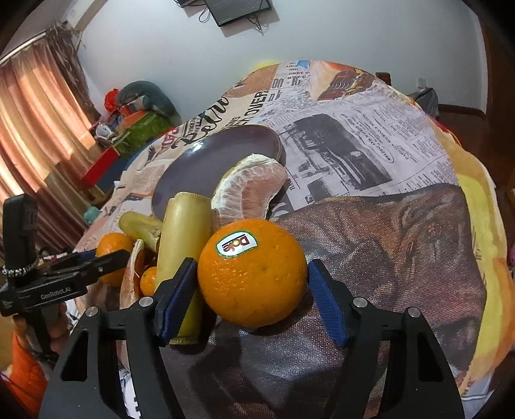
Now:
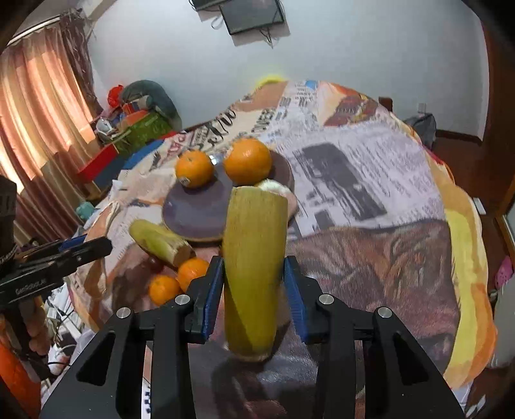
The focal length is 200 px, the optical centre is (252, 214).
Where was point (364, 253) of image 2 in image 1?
[368, 226]
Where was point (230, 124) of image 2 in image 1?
[223, 111]
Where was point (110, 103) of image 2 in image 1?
[108, 108]
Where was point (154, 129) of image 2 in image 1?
[153, 128]
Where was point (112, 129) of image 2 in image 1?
[111, 133]
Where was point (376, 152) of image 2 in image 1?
[374, 119]
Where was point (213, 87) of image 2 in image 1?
[208, 80]
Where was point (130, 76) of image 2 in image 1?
[124, 79]
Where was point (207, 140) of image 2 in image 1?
[200, 129]
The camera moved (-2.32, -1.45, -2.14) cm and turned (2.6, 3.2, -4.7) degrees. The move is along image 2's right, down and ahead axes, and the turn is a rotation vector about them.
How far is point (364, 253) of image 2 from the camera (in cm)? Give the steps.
Match in image 1: (368, 226)
Lens distortion: too large to triangulate
Depth by eye ≈ 16.4 cm
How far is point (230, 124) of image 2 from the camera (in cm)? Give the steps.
Match in image 1: (223, 111)
Lens distortion: too large to triangulate
Depth by eye ≈ 54.9 cm
